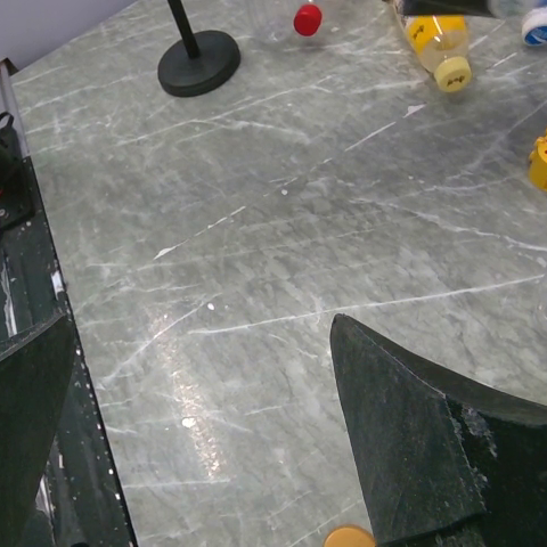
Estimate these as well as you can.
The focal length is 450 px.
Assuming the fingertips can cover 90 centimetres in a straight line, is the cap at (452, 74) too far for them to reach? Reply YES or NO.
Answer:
NO
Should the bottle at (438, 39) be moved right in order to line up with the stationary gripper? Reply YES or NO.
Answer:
NO
